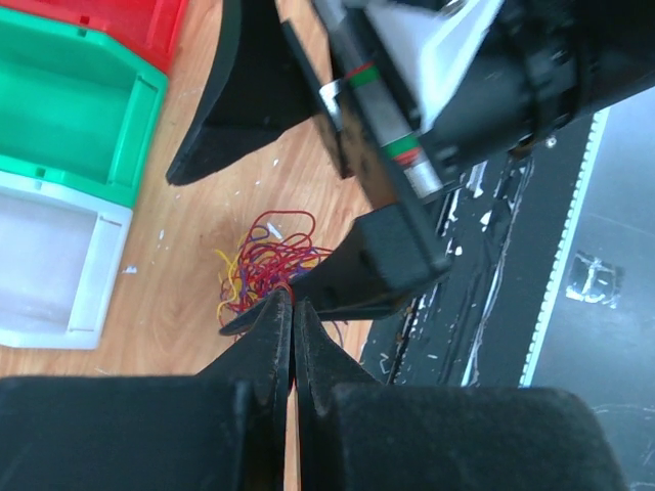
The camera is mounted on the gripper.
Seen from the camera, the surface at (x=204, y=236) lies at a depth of 0.400 meters.
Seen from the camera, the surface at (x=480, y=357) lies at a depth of 0.433 meters.
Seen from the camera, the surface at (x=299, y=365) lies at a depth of 0.088 meters.
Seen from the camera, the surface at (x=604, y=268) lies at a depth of 0.466 meters.
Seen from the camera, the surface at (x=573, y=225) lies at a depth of 0.463 meters.
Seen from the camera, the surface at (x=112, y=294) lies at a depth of 0.381 meters.
